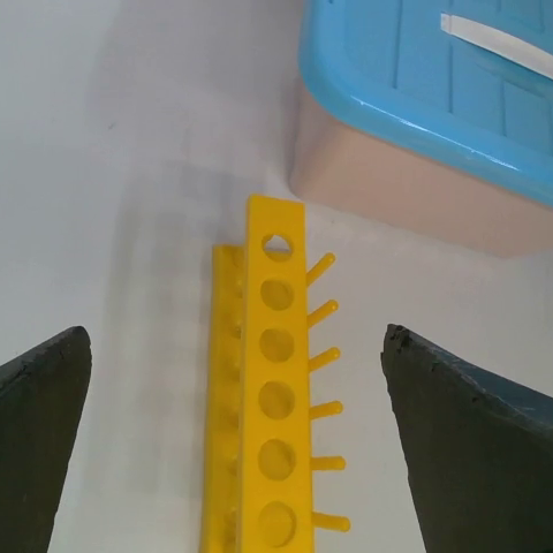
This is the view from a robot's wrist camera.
Does the lid at (528,89) need moving right or left to be centred horizontally in the frame?
Answer: Left
Looking at this image, is the lid at (528,89) placed to the right or the left of the yellow rack at (260,517)?
Answer: Right
Up or down in the image: which way must the yellow rack at (260,517) move to reach the lid at (528,89)?
Answer: Up
Would a 5 inches forward shift leave the gripper's fingertips short of the lid at (528,89)? Yes or no?
Answer: Yes
